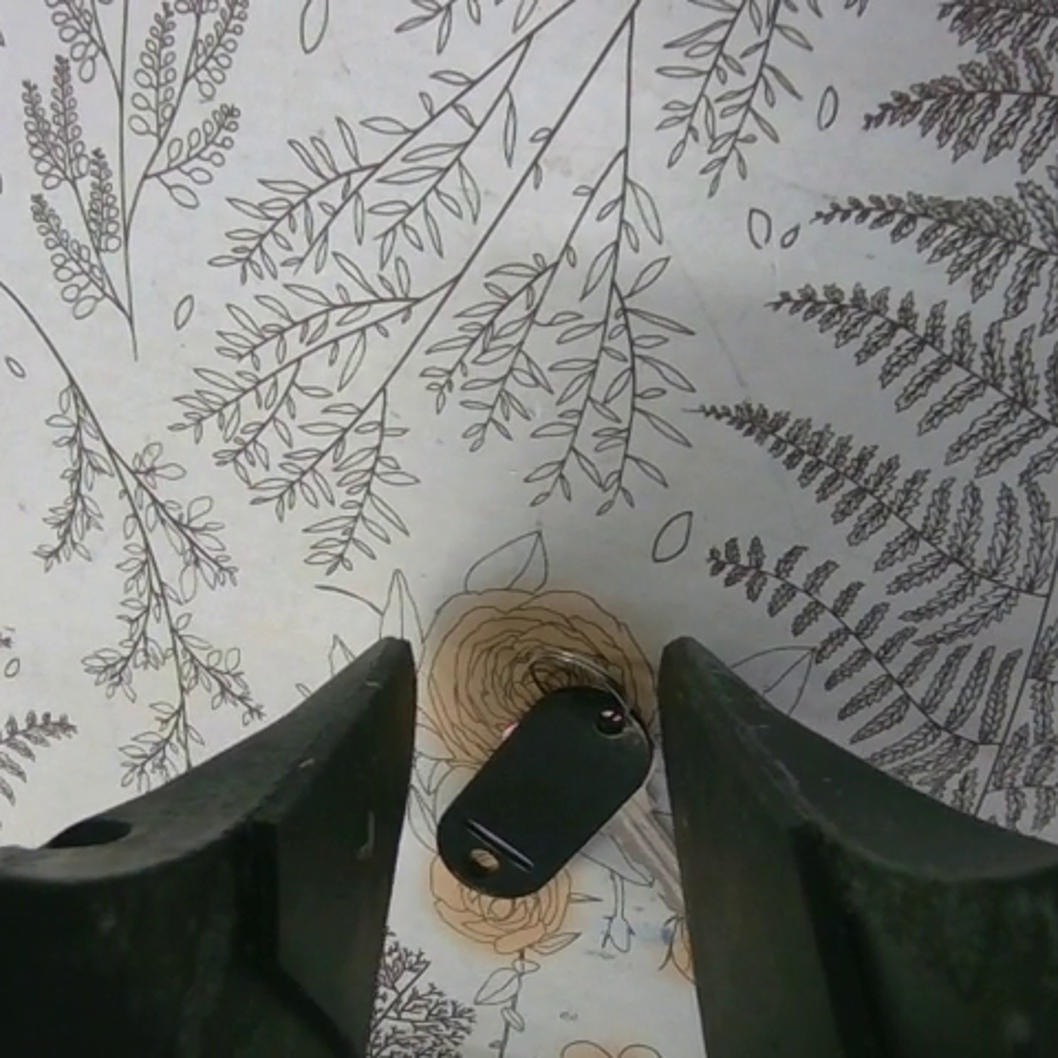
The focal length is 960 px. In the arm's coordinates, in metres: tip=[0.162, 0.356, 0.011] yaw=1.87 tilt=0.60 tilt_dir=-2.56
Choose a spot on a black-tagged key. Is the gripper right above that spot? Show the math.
Black-tagged key: pixel (567, 765)
Going straight down, the gripper lands at: (543, 640)
Gap right in the image ≈ 0.005 m
Gap up in the image ≈ -0.018 m
Image right, in the arm's axes = (cos(yaw), sin(yaw)) = (cos(1.87), sin(1.87)) = (-0.295, 0.956)
Image up, in the arm's axes = (-sin(yaw), cos(yaw)) = (-0.956, -0.295)
Move = gap right × image right + gap up × image up = 0.005 × (-0.295, 0.956) + (-0.018) × (-0.956, -0.295) = (0.016, 0.010) m
New position = tip + move = (0.162, 0.356) + (0.016, 0.010) = (0.178, 0.366) m
Distance to move = √(0.016² + 0.010²) = 0.019 m
Lined up (within 0.02 m)? 0.019 < 0.02, so yes
